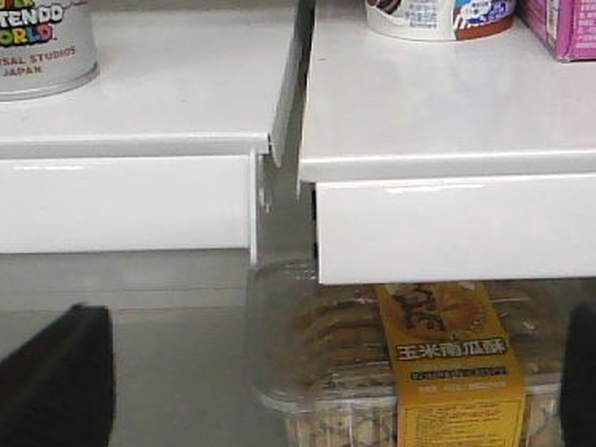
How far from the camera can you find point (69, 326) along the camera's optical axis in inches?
4.31

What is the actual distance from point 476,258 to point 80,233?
118 mm

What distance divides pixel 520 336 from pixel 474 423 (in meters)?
0.062

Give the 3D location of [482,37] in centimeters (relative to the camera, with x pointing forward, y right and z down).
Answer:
(32.5, 7.8, -7.9)

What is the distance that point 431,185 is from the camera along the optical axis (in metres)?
0.212

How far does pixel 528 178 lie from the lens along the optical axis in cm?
21.0

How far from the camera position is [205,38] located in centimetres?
34.4

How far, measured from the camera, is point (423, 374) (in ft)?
1.480

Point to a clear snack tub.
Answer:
(421, 400)

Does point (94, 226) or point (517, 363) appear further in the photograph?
point (517, 363)

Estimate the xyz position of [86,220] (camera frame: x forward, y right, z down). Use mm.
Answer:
(243, -63, -1)

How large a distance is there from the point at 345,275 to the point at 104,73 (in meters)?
0.143

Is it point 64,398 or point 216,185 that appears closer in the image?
point 64,398

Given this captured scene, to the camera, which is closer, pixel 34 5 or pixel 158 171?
pixel 158 171

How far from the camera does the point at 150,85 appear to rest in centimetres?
29.0

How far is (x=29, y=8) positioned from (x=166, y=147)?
7.3 cm

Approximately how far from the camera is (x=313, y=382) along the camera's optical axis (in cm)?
46.2

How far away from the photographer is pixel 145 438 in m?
0.557
